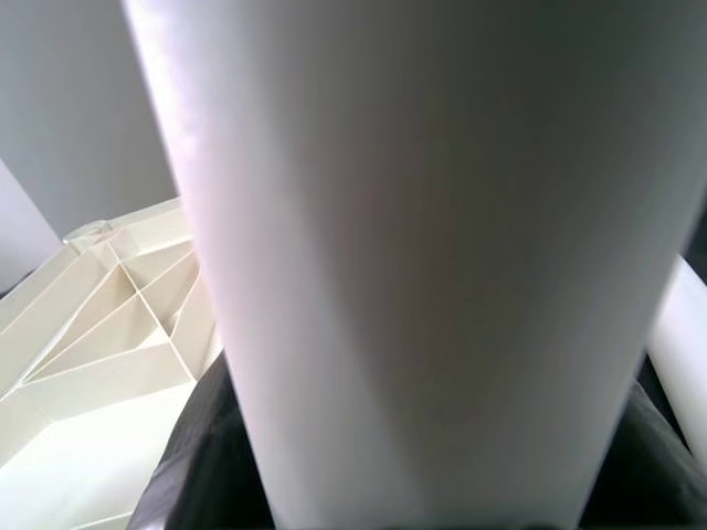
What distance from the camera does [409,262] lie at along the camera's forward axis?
0.046 meters

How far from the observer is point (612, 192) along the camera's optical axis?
1.74 inches

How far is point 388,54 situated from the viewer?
3.9 cm

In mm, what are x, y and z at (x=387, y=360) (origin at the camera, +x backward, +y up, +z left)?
(-51, -11, -4)

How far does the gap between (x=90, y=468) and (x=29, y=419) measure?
8.0 centimetres

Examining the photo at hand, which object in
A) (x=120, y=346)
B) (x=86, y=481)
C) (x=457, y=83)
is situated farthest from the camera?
(x=120, y=346)

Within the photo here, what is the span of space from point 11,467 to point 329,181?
0.894 ft

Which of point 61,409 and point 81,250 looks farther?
point 81,250

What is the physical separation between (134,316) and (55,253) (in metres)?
0.170

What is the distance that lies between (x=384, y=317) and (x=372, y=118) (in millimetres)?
21

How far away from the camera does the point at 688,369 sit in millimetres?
153

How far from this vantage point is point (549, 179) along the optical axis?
0.043 m

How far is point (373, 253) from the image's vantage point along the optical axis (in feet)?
0.150

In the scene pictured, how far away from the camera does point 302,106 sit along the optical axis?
0.041 meters

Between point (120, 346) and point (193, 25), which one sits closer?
point (193, 25)

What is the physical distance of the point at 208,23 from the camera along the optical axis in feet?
0.128

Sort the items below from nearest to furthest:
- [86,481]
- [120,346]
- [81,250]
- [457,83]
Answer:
[457,83] < [86,481] < [120,346] < [81,250]

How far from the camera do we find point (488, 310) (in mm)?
48

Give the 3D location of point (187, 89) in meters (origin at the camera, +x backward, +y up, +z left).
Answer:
(-0.043, 0.017, 0.016)

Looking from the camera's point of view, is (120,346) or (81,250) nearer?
(120,346)

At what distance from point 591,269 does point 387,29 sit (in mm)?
32

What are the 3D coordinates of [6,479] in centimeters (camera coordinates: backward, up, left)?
(-21.6, -10.6, 17.0)
